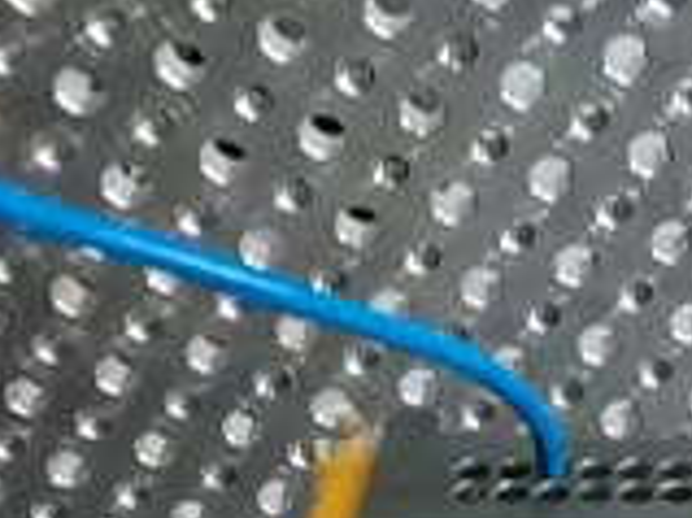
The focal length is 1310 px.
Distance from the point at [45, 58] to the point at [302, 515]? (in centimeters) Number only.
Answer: 11.5
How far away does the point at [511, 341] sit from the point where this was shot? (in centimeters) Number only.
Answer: 27.5
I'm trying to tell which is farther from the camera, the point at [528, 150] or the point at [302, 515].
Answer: point at [302, 515]
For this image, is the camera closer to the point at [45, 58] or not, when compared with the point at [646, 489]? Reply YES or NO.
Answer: NO
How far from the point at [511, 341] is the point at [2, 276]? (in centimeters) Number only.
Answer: 10.4
